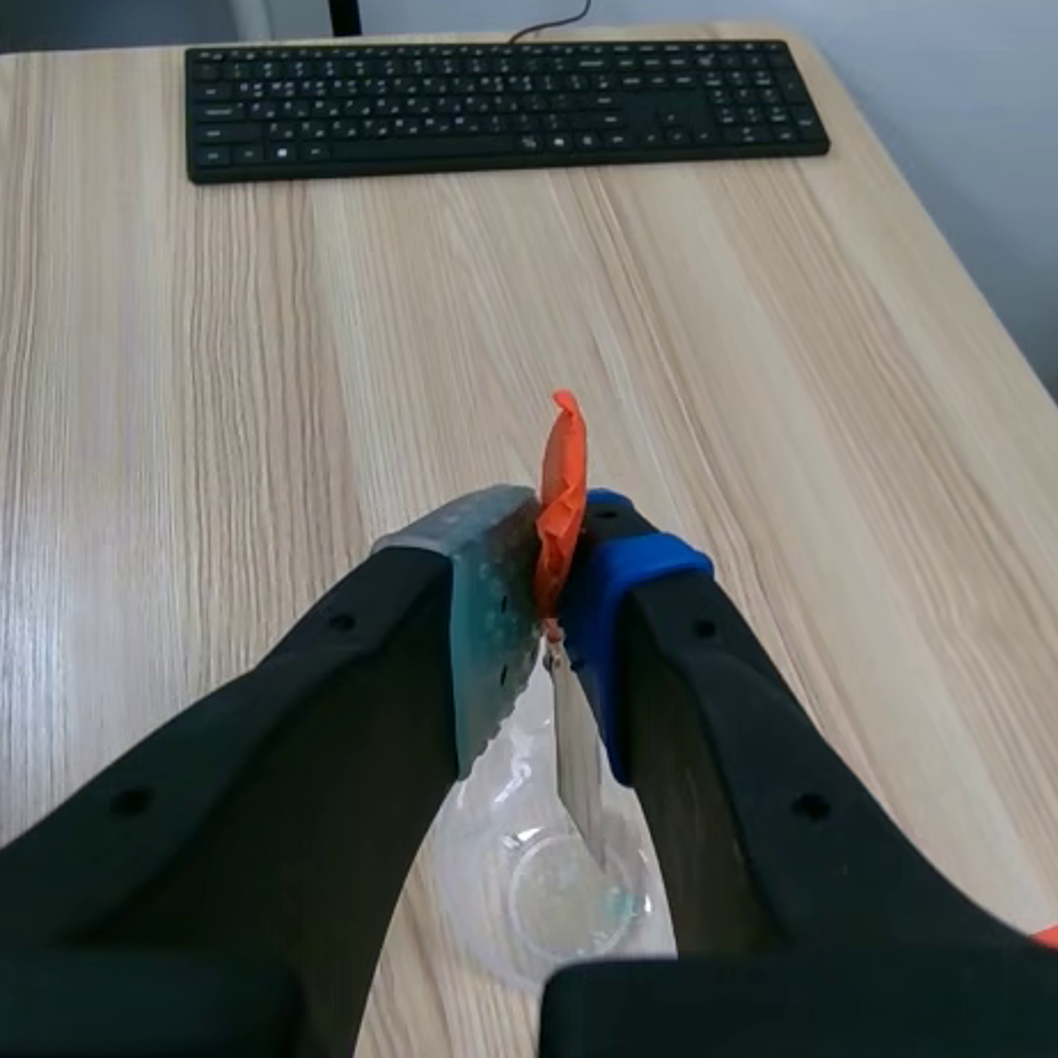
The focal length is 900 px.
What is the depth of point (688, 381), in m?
0.50
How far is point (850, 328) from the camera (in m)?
0.54
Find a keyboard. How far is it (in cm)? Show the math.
Location: (273, 113)
Edges: (186, 116), (803, 89)
Apparent size = sqrt((803 - 186)^2 + (116 - 89)^2) = 618 px
True size: about 41.4 cm
Depth = focal length * true size / apparent size = 900 * 41.4 / 618 = 60.3 cm
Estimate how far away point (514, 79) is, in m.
0.61
